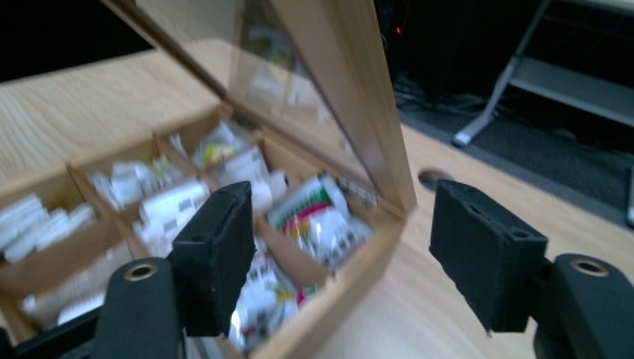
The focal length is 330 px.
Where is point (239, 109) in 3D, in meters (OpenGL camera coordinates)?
(-0.077, 0.070, -0.328)

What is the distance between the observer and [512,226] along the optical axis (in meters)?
0.069

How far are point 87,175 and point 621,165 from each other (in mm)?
2270

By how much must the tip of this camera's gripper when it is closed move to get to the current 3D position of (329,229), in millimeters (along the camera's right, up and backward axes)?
(1, -32, -138)

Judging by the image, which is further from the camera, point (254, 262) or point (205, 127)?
point (205, 127)

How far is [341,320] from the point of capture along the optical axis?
0.822 ft

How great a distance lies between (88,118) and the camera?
1.384 ft

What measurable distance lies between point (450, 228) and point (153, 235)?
0.205 meters

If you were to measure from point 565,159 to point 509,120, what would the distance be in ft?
1.256

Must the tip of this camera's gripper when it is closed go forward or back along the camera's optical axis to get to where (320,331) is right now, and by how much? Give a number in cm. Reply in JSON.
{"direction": "forward", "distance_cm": 10.2}

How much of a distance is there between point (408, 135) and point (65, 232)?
412 millimetres

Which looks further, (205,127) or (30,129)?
(30,129)

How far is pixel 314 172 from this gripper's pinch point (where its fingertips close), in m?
0.166

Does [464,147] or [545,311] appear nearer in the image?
[545,311]

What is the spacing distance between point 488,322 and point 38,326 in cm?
24.8

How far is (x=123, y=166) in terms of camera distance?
0.276 meters

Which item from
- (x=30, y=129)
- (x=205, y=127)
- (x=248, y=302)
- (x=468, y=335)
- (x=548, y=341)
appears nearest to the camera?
(x=548, y=341)

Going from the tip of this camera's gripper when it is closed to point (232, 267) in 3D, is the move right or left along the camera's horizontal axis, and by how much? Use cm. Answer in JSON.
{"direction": "left", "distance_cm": 2.9}

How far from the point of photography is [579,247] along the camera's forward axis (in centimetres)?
34.4

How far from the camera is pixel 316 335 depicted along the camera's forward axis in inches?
8.31

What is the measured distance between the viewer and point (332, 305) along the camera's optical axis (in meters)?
0.194

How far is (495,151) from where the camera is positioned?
1.659 metres

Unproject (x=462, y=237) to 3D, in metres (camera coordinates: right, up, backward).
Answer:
(0.036, -0.014, -0.080)

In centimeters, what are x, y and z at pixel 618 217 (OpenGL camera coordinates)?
(128.7, -16.4, -137.7)

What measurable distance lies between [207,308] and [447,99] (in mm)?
2174

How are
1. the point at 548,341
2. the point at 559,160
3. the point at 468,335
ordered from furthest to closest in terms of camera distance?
1. the point at 559,160
2. the point at 468,335
3. the point at 548,341

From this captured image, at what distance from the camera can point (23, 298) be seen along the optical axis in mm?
196
